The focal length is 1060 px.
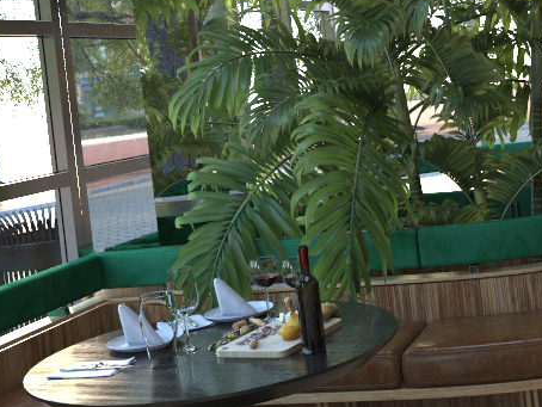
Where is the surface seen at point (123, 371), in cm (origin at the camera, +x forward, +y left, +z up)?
(316, 41, -47)

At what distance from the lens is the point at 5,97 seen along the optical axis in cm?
477

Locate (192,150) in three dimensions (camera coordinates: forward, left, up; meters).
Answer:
(5.40, 0.38, 0.27)

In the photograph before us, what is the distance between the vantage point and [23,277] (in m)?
4.84

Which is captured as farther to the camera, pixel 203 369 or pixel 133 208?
pixel 133 208

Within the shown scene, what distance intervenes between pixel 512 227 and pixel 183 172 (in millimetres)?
1726

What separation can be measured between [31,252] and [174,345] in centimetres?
196

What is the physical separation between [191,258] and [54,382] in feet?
5.01

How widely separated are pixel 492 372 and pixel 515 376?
8cm

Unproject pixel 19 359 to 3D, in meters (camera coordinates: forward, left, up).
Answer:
(4.47, 0.97, -0.60)

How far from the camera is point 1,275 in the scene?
15.4 feet

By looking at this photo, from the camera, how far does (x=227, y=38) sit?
501cm

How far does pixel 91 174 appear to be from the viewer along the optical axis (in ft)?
16.8

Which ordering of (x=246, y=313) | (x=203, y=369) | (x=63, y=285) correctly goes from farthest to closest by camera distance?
(x=63, y=285), (x=246, y=313), (x=203, y=369)

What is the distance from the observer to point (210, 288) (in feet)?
15.2

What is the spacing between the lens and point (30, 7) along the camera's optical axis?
16.3 feet

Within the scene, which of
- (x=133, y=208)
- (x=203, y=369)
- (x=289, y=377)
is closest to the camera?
(x=289, y=377)

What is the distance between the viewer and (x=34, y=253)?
4.92m

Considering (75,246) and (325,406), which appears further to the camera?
(75,246)

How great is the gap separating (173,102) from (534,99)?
171 cm

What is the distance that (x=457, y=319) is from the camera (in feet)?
14.4

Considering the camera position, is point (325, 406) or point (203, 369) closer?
point (203, 369)

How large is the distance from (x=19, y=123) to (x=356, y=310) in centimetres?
206
